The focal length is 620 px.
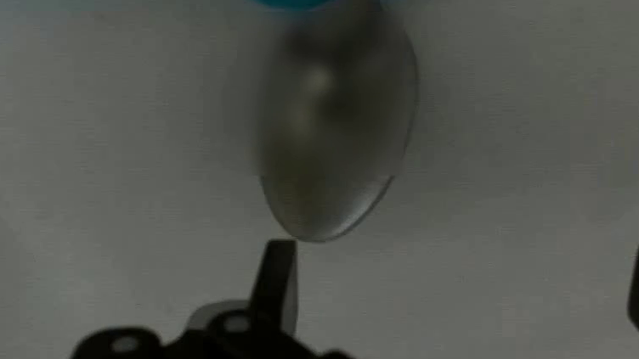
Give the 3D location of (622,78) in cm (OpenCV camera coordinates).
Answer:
(8.7, -2.9, 17.7)

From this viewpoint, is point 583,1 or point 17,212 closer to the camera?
point 583,1

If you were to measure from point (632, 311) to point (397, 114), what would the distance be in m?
0.080

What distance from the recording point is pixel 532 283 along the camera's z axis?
20.5 cm

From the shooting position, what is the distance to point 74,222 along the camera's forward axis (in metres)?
0.198

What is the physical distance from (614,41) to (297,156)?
9.4 cm

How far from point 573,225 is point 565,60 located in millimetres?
54

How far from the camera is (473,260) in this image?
0.663ft

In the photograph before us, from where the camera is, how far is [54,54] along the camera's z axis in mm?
177

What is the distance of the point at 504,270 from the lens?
0.203 m

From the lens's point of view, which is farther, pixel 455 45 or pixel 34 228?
pixel 34 228

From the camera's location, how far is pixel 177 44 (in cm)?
17.6

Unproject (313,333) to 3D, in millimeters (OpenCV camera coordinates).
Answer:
(-2, 54, 215)

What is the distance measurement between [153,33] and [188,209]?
0.178 ft

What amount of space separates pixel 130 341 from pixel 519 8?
13.1 cm

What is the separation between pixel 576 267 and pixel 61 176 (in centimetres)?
16.6

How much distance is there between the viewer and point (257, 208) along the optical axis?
19.6cm

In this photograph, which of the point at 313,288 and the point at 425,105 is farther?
the point at 313,288

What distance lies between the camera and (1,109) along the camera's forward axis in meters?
0.183

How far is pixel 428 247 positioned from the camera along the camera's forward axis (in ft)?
0.658

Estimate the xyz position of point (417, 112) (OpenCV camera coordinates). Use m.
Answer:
(0.029, -0.020, 0.182)
